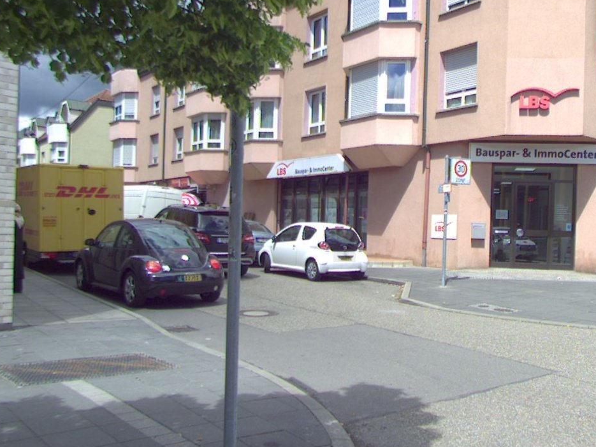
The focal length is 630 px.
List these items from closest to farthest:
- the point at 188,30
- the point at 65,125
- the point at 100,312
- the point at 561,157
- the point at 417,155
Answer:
the point at 188,30 < the point at 100,312 < the point at 561,157 < the point at 417,155 < the point at 65,125

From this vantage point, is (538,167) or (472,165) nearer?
(472,165)

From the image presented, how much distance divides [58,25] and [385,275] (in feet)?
47.9

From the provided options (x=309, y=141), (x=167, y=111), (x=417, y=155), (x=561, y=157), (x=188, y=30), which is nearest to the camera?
(x=188, y=30)

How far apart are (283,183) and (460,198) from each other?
1050cm

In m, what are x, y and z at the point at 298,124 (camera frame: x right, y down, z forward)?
(0.05, -3.70, 24.67)

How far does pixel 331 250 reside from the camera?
16.0 m

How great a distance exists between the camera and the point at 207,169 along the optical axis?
1167 inches

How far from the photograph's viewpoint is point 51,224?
15922mm

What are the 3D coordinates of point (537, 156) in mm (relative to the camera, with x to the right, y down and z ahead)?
(6673, -1805, 17280)

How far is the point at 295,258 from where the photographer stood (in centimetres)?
1675

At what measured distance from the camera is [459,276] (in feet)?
52.4

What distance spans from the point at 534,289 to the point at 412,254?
6130 millimetres

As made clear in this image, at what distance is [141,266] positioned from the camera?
36.3ft

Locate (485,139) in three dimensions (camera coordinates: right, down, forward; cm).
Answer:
(534, -230, 1770)

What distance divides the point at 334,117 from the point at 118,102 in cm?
2172

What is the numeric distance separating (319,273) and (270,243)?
255 cm

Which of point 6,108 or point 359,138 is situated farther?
point 359,138

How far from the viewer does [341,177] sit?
907 inches

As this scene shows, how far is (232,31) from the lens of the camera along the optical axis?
2.24m

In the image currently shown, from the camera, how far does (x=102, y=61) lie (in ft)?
8.55

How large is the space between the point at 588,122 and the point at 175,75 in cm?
1539

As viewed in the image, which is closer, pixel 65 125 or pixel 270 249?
pixel 270 249
